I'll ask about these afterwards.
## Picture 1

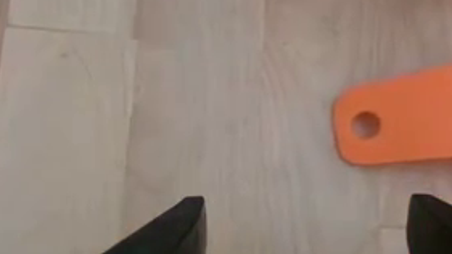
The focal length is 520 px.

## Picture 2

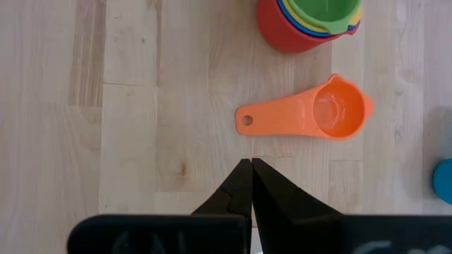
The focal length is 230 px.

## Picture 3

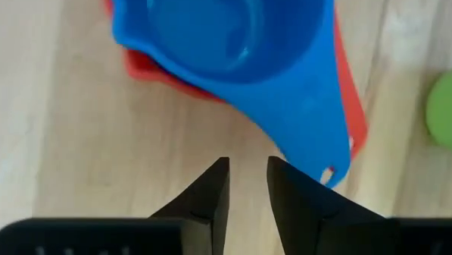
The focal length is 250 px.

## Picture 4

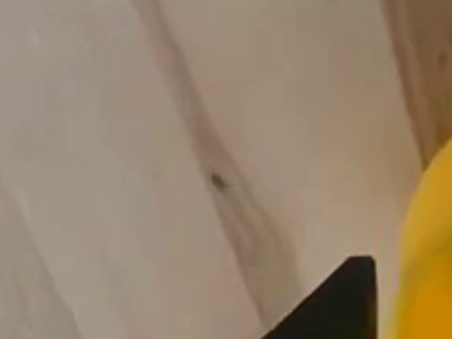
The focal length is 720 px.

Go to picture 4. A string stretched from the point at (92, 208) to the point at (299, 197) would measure 0.05 m.
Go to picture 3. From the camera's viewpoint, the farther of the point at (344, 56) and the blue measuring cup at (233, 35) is the point at (344, 56).
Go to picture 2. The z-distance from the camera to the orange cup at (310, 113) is 0.22 m.
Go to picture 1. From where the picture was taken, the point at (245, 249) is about 0.18 m away.
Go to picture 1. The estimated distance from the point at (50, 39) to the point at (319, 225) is 0.12 m.
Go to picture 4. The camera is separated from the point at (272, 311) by 0.18 m.
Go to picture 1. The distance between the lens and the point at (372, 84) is 0.19 m.
